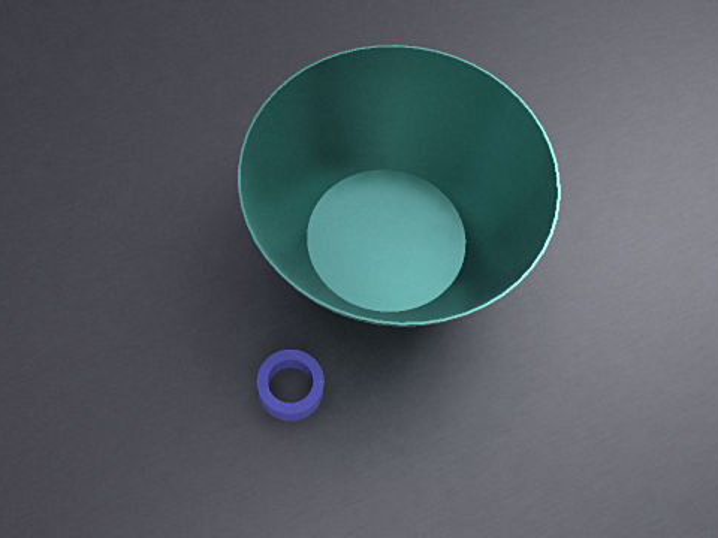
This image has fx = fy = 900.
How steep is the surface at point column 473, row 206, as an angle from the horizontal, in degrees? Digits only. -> 61
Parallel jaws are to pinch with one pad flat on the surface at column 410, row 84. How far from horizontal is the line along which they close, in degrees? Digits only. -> 24
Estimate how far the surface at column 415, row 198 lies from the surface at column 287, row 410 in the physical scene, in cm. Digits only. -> 20.4
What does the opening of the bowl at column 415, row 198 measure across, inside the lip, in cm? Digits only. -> 21.5
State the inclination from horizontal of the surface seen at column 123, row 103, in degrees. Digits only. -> 0
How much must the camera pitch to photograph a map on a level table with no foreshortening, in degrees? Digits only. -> 25
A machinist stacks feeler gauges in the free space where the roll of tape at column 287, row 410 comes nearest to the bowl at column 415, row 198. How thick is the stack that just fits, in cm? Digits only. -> 4.0
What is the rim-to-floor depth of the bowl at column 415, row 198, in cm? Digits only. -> 9.7
